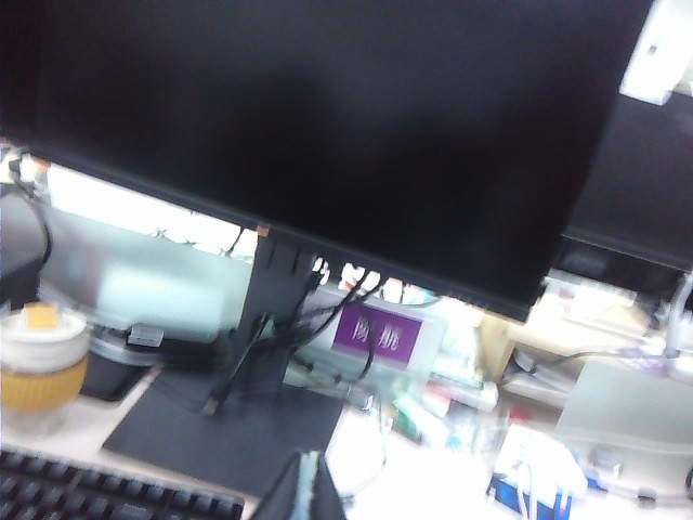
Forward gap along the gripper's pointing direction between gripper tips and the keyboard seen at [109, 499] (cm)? ~20.8 centimetres.
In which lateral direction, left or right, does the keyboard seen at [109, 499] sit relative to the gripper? Left.
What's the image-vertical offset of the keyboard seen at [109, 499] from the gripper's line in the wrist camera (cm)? Down: 31.0 centimetres.
